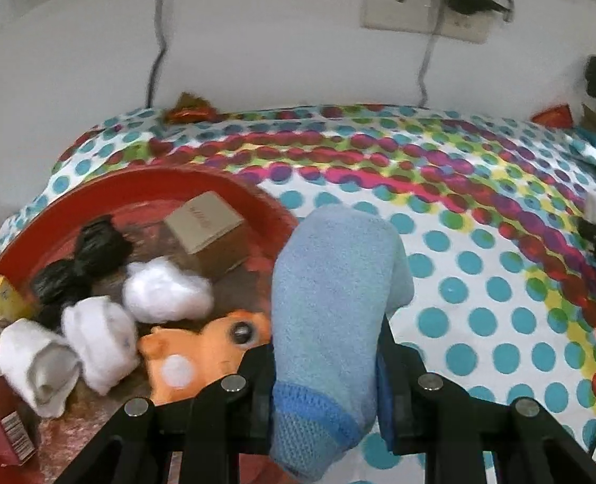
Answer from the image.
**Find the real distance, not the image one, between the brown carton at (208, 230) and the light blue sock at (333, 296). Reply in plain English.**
About 13.9 centimetres, straight-line.

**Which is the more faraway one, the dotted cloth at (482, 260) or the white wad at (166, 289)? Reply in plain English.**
It would be the dotted cloth.

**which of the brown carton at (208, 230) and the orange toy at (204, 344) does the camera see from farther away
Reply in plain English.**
The brown carton is deeper.

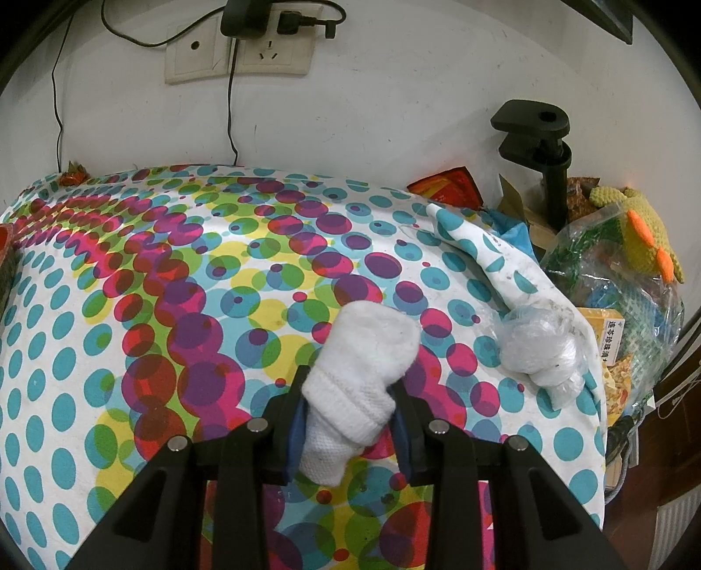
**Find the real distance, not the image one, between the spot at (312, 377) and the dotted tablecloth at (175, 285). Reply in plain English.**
About 12.1 centimetres, straight-line.

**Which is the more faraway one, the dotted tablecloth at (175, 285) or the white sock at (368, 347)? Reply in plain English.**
It would be the dotted tablecloth.

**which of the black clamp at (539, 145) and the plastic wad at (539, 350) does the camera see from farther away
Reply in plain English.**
The black clamp is deeper.

